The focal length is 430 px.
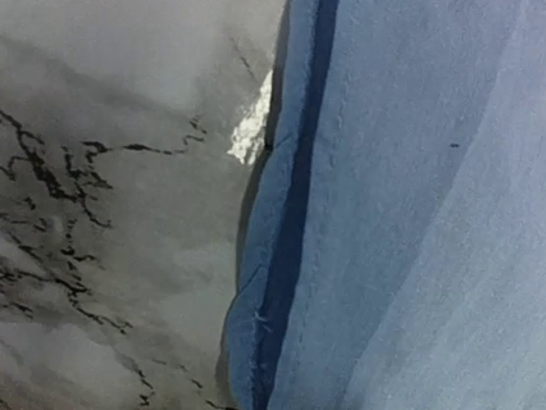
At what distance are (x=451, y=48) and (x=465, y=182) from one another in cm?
3.3

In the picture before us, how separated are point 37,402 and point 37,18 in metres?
0.084

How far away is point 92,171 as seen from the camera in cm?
7.8

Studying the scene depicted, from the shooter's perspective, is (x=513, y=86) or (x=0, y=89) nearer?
(x=0, y=89)

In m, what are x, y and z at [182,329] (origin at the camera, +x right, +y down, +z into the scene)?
(-0.020, 0.027, 0.090)

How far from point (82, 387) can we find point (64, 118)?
0.195 ft

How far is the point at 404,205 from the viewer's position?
9.7 centimetres

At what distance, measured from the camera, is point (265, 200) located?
0.088 metres

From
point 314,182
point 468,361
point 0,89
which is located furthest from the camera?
point 468,361

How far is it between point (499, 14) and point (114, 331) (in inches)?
4.66

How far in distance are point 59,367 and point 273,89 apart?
0.249 ft

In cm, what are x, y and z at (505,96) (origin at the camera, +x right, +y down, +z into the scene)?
(6.0, -2.8, 9.8)

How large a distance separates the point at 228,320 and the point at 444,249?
56 millimetres

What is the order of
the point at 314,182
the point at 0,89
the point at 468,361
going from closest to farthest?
the point at 0,89 → the point at 314,182 → the point at 468,361

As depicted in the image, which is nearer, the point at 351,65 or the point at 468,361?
the point at 351,65

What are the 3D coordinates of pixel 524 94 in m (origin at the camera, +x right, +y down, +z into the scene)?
(0.067, -0.030, 0.099)

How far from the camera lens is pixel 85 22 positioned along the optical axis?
71mm

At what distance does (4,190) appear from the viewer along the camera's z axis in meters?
0.074

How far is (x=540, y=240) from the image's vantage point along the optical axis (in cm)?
11.2

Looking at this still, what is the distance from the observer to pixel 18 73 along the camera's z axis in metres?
0.070

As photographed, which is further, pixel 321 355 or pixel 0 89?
pixel 321 355

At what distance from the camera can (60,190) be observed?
0.252ft

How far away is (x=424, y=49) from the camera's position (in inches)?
3.52
